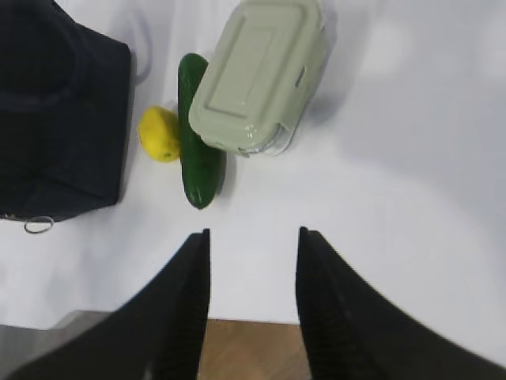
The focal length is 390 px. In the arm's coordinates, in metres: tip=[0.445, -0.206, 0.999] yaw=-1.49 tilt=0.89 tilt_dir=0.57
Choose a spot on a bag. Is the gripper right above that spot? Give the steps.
Bag: at (66, 73)
Where the gripper would land: (385, 284)
Gap right in the picture ≈ -0.286 m
Gap up in the picture ≈ 0.226 m
Picture right, in the arm's axes = (cos(yaw), sin(yaw)) = (cos(-1.49), sin(-1.49)) = (0.081, -0.997)
Picture up, in the arm's axes = (-sin(yaw), cos(yaw)) = (0.997, 0.081)
Move = gap right * picture right + gap up * picture up = -0.286 * (0.081, -0.997) + 0.226 * (0.997, 0.081) = (0.202, 0.303) m
New position = tip + move = (0.445, -0.206) + (0.202, 0.303) = (0.647, 0.097) m
Distance to move = sqrt(0.202^2 + 0.303^2) = 0.364 m
Lined up (within 0.02 m)? 0.364 >= 0.02, so no
